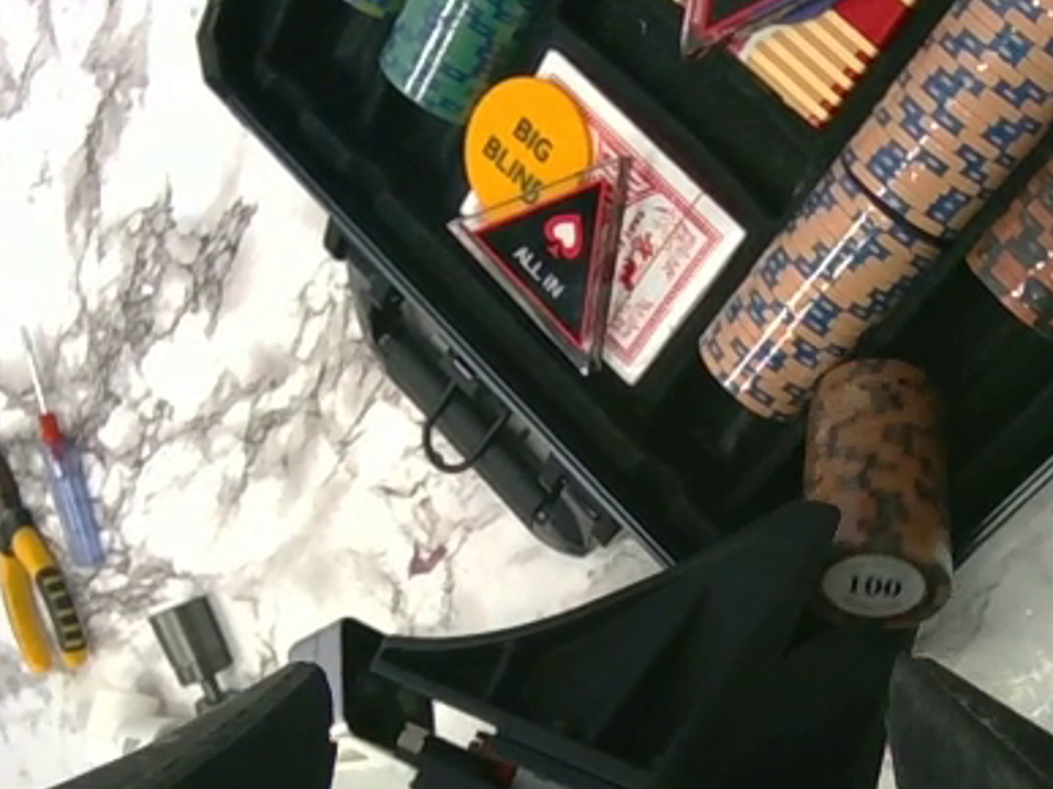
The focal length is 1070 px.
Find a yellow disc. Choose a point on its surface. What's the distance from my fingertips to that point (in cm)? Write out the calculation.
Where the fingertips would meet: pixel (608, 689), depth ~ 14.9 cm
Yellow disc: pixel (529, 140), depth ~ 34.7 cm
Ahead = object depth - fingertip depth = 34.7 - 14.9 = 19.8 cm
Right of the fingertips ~ -3.4 cm
Down from the fingertips ~ -15.3 cm
Total distance = sqrt(ahead**2 + right**2 + down**2) = sqrt(19.8**2 + (-3.4)**2 + (-15.3)**2) = 25.3 cm
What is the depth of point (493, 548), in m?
0.45
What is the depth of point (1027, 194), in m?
0.27
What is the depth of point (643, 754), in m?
0.24
